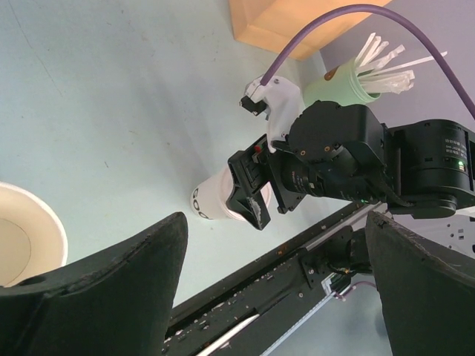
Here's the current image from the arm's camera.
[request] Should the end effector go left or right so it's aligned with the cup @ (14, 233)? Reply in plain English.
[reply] In the photo, the cup @ (14, 233) is found to the left of the gripper.
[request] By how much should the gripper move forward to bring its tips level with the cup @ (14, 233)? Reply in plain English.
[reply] Along where the gripper points, the separation between its tips and the cup @ (14, 233) is 5.1 centimeters.
